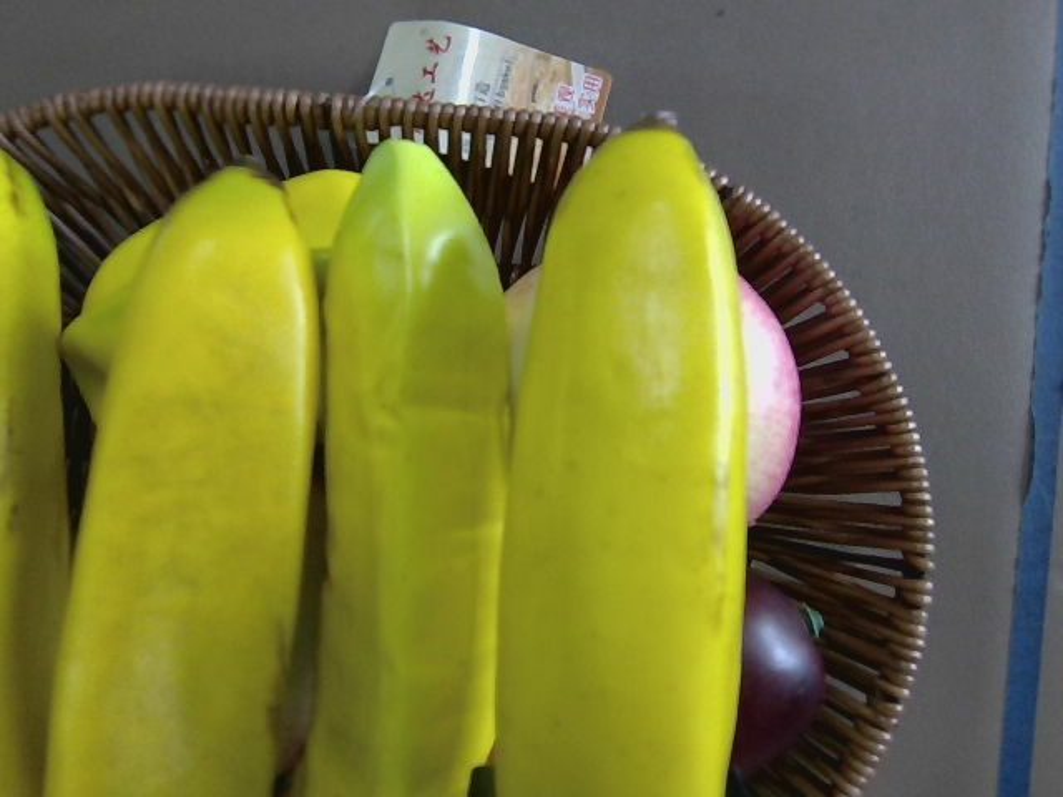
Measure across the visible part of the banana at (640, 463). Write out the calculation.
Actual span ≈ 3.0 cm
Edge pixels: (512, 457), (743, 468)
Span in the image = √((743 - 512)² + (468 - 457)²) = 231 px
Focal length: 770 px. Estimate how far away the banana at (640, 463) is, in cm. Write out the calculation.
Distance from the camera = focal length · actual span / span in the image = 770 · 3.0 / 231 = 10.0 cm
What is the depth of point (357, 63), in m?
0.243
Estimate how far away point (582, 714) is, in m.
0.091
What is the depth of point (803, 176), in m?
0.239
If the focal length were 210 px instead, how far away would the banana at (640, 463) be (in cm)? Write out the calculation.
Distance from the camera = focal length · actual span / span in the image = 210 · 3.0 / 231 = 2.7 cm
